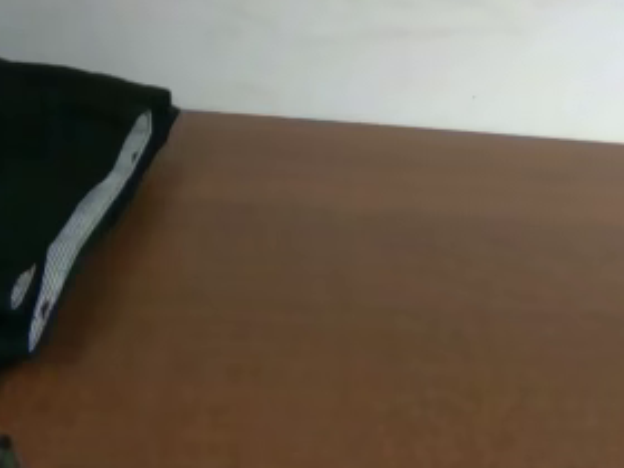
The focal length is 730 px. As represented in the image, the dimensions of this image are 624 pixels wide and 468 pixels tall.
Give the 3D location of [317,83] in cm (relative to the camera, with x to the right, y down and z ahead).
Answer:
(0.6, -12.6, 60.7)

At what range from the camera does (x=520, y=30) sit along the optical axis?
579 millimetres

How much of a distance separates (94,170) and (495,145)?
1.112 ft

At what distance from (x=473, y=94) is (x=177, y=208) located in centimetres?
27.7

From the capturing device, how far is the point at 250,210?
490 mm

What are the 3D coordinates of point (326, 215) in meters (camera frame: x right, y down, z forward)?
(0.011, -0.013, 0.490)

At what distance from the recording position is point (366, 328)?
0.391 meters

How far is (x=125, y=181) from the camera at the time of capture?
1.449 ft

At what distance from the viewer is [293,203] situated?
1.637ft

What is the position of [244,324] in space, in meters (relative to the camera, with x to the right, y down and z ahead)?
(-0.035, 0.047, 0.389)

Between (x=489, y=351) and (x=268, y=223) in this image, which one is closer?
(x=489, y=351)

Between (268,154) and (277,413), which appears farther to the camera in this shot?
(268,154)

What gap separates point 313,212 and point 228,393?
0.175 m

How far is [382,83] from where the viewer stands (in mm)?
606

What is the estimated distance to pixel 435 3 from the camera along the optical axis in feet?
1.871

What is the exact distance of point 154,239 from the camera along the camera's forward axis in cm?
45.4

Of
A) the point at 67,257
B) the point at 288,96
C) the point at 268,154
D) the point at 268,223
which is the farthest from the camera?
the point at 288,96

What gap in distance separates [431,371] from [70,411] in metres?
0.170

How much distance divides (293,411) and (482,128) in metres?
0.371

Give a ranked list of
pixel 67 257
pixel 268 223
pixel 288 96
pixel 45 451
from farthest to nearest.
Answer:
pixel 288 96
pixel 268 223
pixel 67 257
pixel 45 451

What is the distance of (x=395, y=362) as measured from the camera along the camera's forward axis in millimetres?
370

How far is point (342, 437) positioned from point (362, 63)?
1.176 feet
